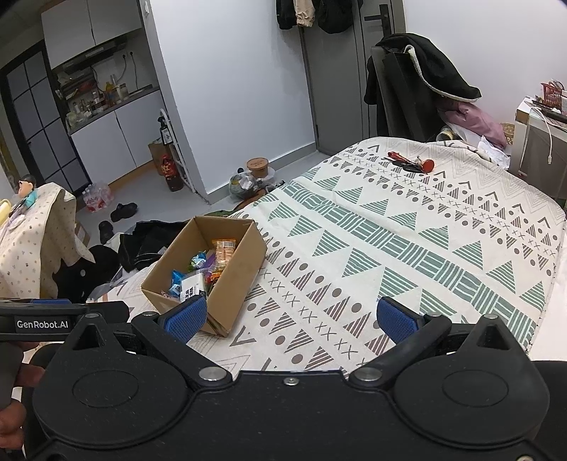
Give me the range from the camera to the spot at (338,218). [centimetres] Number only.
57.6
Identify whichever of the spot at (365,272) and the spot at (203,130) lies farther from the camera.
spot at (203,130)
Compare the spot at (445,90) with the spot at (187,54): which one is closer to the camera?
spot at (445,90)
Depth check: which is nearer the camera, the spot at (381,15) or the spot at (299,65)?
spot at (381,15)
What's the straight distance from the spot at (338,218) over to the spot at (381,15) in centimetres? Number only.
112.5
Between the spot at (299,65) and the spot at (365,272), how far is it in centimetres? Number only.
157.1
